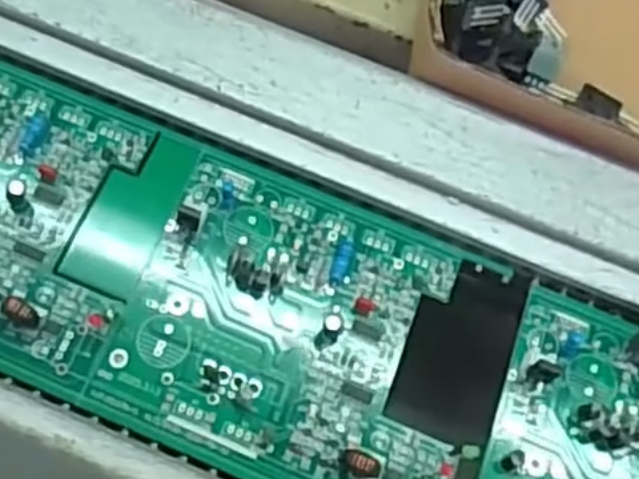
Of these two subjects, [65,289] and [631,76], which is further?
[631,76]

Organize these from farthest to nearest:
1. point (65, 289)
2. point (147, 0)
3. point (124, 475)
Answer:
point (147, 0) → point (65, 289) → point (124, 475)

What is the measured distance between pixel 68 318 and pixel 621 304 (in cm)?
17.6

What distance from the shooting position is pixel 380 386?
26.7cm

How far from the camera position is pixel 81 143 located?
0.279m

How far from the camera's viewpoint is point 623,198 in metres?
0.289

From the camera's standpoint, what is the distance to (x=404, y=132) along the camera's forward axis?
286mm

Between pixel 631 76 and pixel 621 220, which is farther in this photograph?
pixel 631 76

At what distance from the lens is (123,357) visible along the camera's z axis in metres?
0.256

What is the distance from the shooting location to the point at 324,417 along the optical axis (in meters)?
0.260

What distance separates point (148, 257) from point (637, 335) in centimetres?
15.8

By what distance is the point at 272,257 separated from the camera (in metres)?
0.276

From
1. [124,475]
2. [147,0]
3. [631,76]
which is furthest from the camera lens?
[631,76]

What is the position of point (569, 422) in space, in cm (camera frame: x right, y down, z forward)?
(7.6, 5.6, 27.3)

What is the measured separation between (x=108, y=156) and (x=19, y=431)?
0.305ft

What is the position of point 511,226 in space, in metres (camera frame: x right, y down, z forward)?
(0.062, -0.004, 0.286)

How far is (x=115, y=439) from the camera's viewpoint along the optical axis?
0.241m

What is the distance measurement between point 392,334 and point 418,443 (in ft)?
0.109

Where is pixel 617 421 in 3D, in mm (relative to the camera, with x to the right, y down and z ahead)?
(91, 55, 276)

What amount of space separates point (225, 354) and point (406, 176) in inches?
3.25

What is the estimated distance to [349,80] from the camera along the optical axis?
11.41 inches

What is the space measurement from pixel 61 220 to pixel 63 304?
0.028 metres

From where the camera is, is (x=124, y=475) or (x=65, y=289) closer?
(x=124, y=475)
